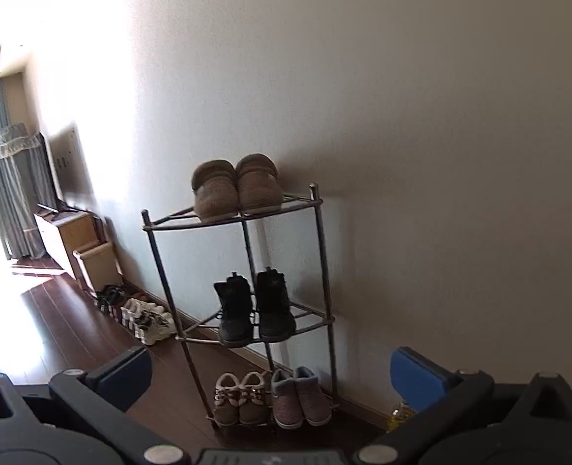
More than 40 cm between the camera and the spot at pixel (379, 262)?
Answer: yes
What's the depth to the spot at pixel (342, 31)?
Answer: 80.5 cm
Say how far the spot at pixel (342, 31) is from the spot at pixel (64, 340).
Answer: 221.7 cm
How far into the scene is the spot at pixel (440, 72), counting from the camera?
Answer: 68.6 cm
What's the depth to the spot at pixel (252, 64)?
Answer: 104.1 cm
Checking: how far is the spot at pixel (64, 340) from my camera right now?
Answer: 192.8 cm
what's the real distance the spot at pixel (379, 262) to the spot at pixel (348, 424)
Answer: 67.8 cm
